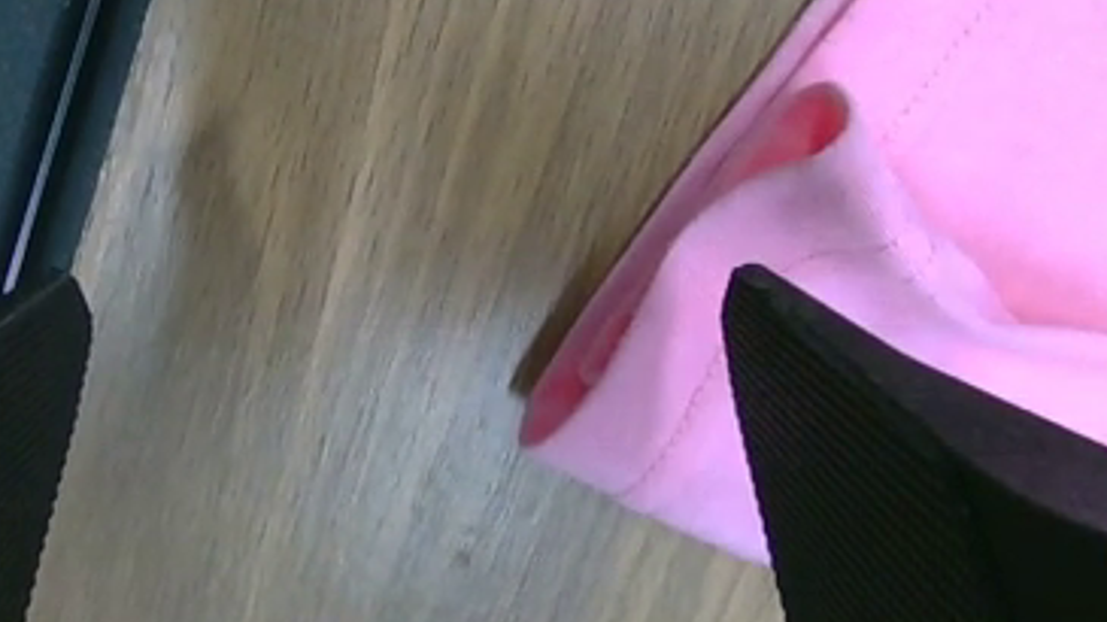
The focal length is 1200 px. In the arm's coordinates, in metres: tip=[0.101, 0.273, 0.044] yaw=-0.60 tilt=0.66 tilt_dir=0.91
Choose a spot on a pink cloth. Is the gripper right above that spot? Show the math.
Pink cloth: at (1075, 138)
Going straight down, the gripper lands at: (395, 218)
Gap right in the image ~ 0.104 m
Gap up in the image ~ 0.011 m
Image right, in the arm's axes = (cos(yaw), sin(yaw)) = (cos(-0.60), sin(-0.60)) = (0.825, -0.565)
Image up, in the arm's axes = (-sin(yaw), cos(yaw)) = (0.565, 0.825)
Move = gap right * image right + gap up * image up = 0.104 * (0.825, -0.565) + 0.011 * (0.565, 0.825) = (0.092, -0.050) m
Target = tip + move = (0.101, 0.273) + (0.092, -0.050) = (0.193, 0.223) m
Distance to move = sqrt(0.092**2 + (-0.050)**2) = 0.105 m
Lined up (within 0.02 m)? 0.105 >= 0.02, so no
